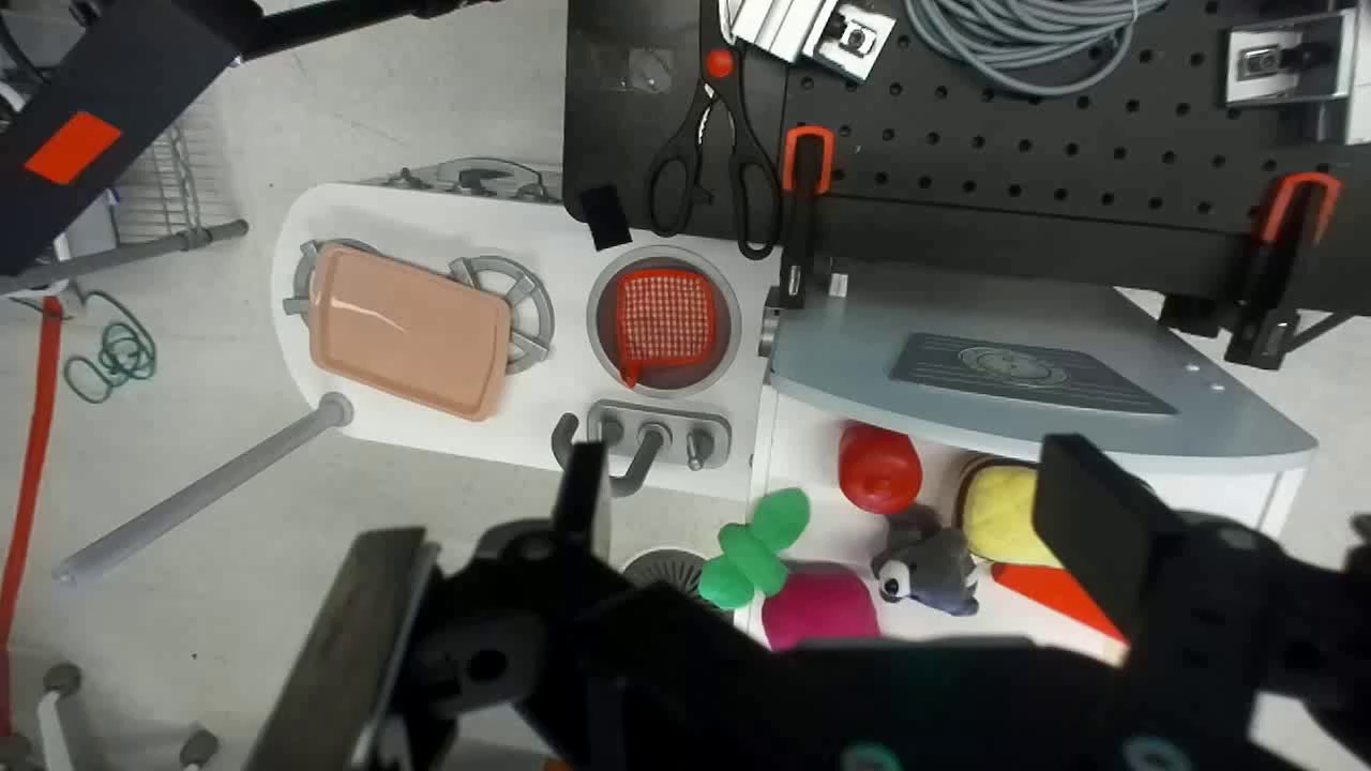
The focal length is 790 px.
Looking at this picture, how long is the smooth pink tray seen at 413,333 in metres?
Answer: It's about 0.227m long.
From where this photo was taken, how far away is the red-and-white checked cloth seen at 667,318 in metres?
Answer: Depth: 0.850m.
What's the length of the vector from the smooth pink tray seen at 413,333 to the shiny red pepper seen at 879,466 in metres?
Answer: Around 0.628m.
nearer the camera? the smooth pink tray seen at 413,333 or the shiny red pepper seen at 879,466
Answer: The nearer one is the shiny red pepper.
